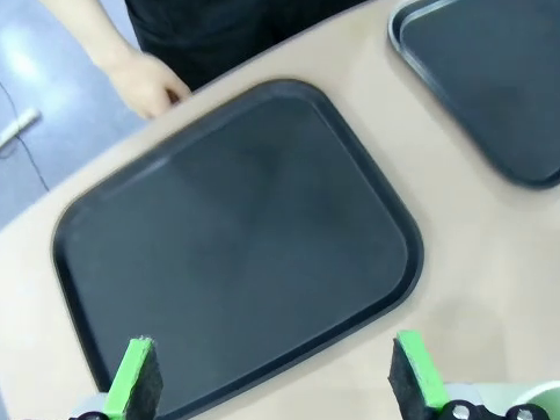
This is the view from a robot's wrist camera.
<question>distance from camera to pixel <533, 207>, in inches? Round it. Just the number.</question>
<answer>14</answer>
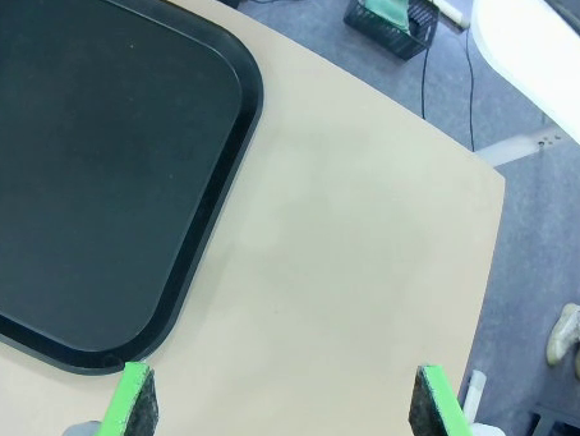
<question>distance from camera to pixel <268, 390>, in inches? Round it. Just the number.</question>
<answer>12</answer>
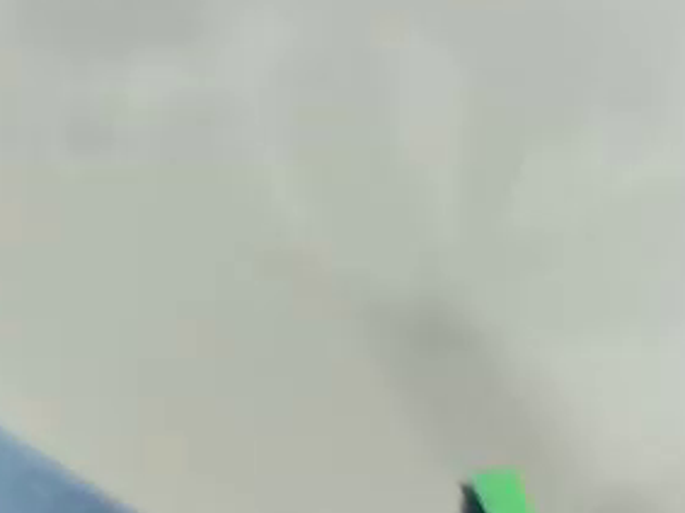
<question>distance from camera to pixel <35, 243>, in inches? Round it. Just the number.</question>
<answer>8</answer>
